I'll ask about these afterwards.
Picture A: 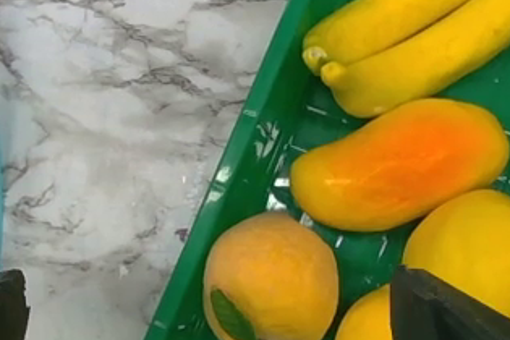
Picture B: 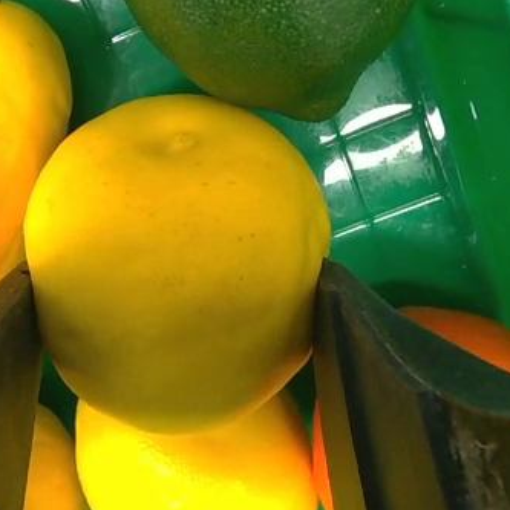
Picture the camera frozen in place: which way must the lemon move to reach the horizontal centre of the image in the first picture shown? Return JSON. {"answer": "left"}
